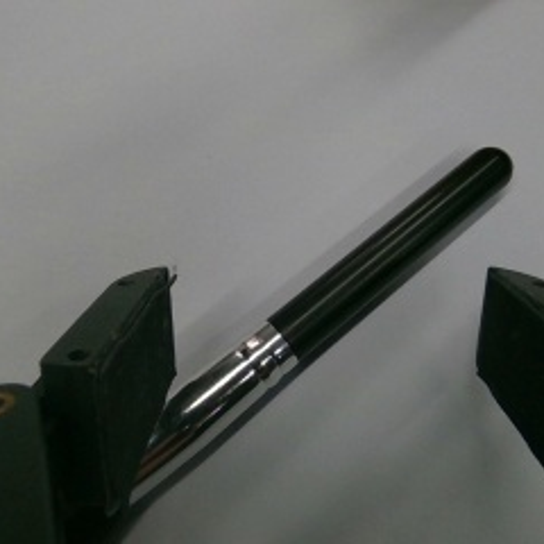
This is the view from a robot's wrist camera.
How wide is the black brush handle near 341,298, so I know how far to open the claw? Looks like 1.3 centimeters.
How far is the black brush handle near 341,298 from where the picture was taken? Around 11.0 centimeters.
